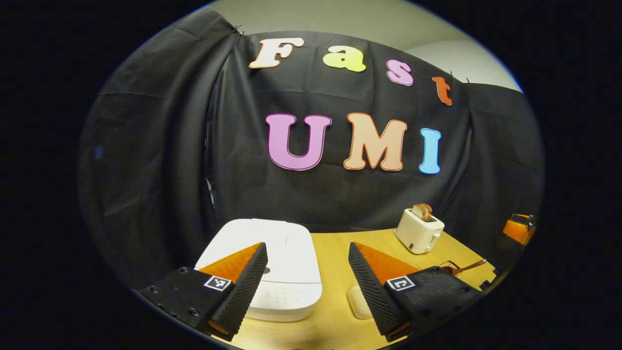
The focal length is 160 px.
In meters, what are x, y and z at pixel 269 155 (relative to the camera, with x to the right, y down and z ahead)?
(-0.199, -0.105, 0.732)

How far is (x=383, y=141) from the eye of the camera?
2.263 ft

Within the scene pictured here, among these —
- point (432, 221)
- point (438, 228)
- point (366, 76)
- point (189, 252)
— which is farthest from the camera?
point (366, 76)

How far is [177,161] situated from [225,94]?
414 mm

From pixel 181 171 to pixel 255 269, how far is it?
25.18 inches

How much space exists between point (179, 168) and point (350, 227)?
88.6 cm

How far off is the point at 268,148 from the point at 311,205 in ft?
1.244

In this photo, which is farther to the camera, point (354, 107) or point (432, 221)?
point (354, 107)

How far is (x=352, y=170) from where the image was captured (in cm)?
72.9

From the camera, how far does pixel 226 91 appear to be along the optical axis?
588 millimetres

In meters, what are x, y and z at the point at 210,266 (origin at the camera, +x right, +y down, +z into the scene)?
(-0.073, 0.076, 0.079)

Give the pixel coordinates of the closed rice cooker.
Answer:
[284,257]

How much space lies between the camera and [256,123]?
69.8cm

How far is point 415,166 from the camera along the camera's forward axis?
0.711m

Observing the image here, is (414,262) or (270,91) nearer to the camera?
(414,262)

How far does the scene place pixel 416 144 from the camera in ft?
2.256

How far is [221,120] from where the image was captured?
1.994ft

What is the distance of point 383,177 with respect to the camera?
0.737 metres
